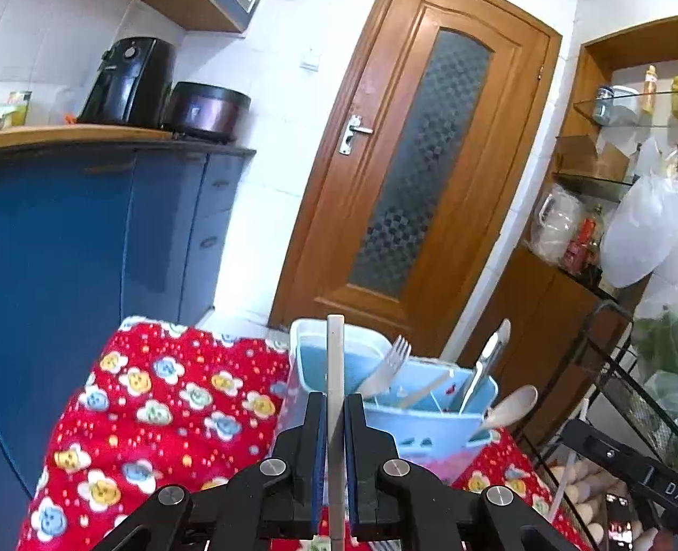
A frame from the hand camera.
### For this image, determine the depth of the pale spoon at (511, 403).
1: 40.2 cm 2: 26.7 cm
2

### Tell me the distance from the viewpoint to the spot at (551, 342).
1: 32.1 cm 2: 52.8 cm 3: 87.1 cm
3

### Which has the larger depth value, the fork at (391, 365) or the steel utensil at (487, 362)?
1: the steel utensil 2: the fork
1

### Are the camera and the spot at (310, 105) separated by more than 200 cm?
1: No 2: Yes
1

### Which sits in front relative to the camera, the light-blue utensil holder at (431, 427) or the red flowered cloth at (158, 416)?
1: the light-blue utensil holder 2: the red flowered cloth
1

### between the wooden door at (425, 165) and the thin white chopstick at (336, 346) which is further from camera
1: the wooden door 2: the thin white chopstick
1

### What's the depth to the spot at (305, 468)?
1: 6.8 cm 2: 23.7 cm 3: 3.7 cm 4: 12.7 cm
1

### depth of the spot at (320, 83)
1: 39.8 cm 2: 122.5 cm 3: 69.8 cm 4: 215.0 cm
2

